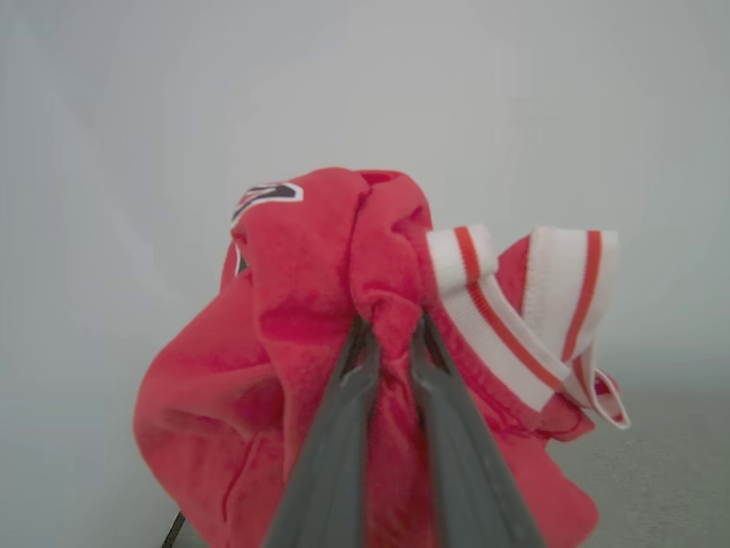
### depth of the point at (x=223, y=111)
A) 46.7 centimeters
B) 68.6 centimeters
A

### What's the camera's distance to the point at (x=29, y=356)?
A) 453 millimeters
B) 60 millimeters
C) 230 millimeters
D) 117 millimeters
A

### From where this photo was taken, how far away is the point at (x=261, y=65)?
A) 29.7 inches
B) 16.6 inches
B

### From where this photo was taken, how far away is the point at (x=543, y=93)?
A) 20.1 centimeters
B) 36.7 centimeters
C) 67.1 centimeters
B

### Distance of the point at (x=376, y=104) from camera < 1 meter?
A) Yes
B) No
A

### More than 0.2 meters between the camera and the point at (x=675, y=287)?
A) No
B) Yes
B

